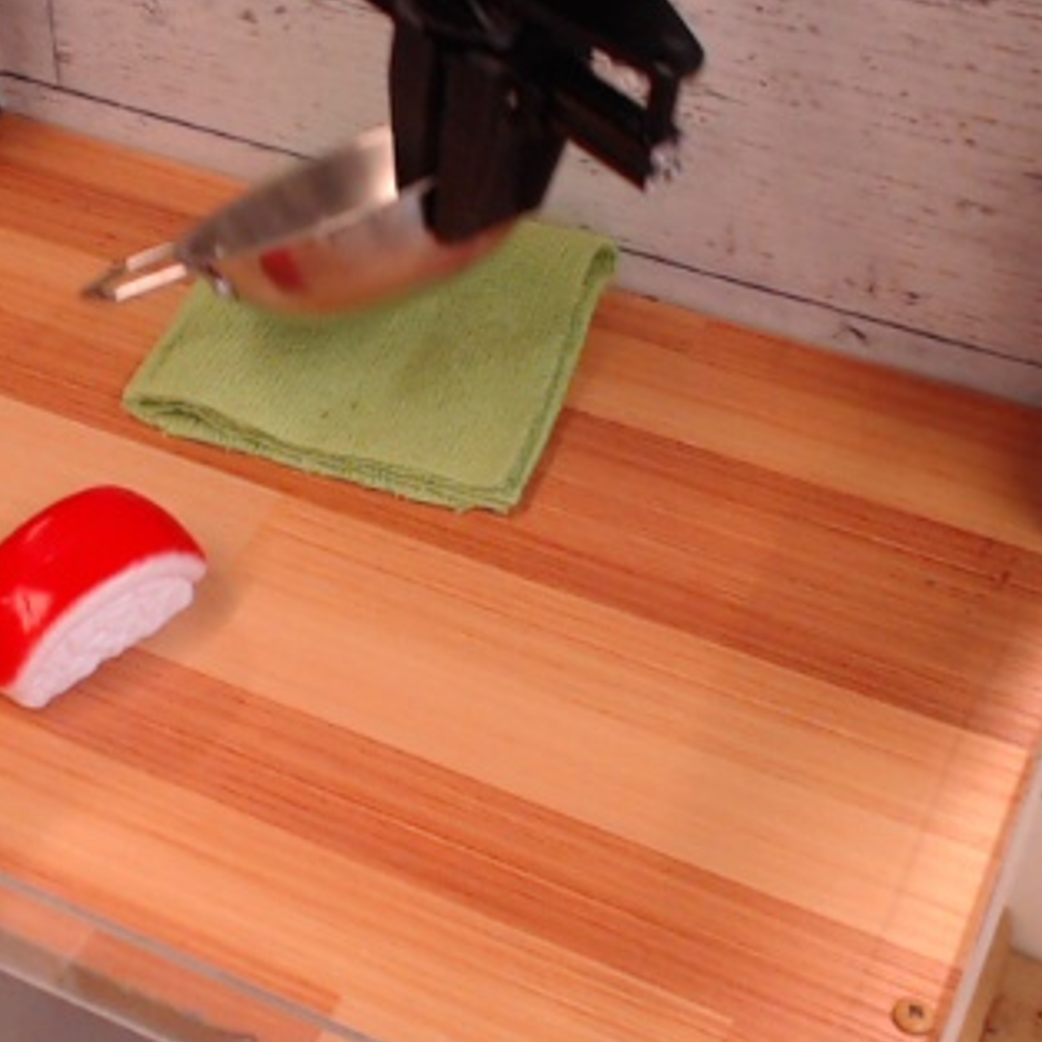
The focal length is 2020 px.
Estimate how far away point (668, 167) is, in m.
0.400
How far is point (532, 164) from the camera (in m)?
0.440
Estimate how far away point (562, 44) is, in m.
0.404
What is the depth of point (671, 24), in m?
0.391
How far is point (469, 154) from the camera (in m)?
0.424
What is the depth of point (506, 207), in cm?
44.3
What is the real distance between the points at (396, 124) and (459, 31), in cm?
2.7
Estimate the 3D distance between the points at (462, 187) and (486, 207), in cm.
0.7
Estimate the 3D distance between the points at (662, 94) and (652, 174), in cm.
1.7
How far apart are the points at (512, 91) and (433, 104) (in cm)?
3.1
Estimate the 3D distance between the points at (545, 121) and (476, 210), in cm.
2.7
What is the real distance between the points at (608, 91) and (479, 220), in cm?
4.2
